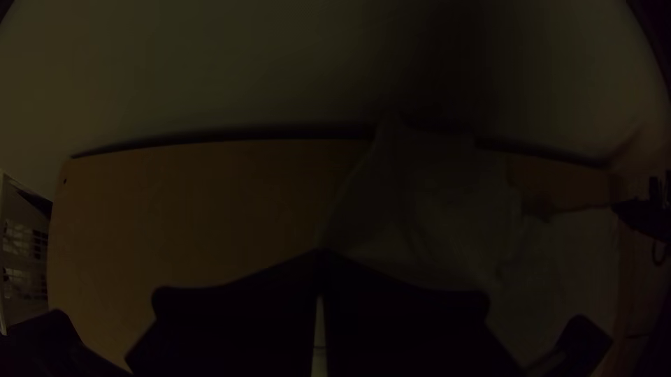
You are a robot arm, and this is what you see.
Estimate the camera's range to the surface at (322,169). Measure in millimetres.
About 194 millimetres

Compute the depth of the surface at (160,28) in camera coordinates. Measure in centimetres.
About 10.3 centimetres

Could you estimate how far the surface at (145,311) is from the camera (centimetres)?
About 14.5 centimetres

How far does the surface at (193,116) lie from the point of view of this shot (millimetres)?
About 184 millimetres

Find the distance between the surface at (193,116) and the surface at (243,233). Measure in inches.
About 4.4 inches

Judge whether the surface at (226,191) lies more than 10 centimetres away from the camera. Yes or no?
Yes

